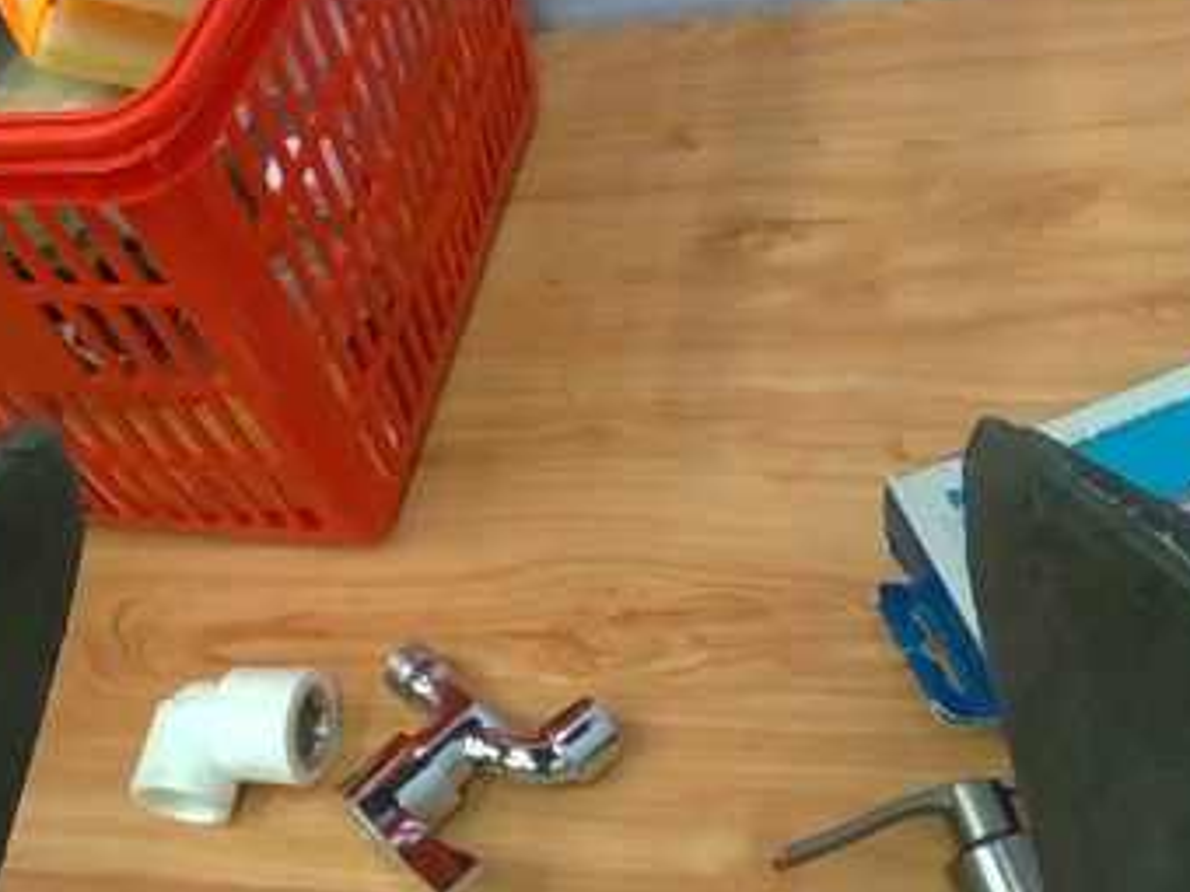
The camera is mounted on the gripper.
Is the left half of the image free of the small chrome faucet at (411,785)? no
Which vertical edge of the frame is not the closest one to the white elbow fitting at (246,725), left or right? right
